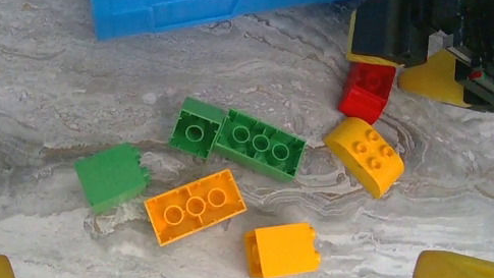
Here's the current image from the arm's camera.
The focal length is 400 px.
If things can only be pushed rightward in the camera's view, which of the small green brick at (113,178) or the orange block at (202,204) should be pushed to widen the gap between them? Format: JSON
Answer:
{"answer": "the orange block"}
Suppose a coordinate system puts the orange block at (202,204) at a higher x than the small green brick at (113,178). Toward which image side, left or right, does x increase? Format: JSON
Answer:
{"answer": "right"}
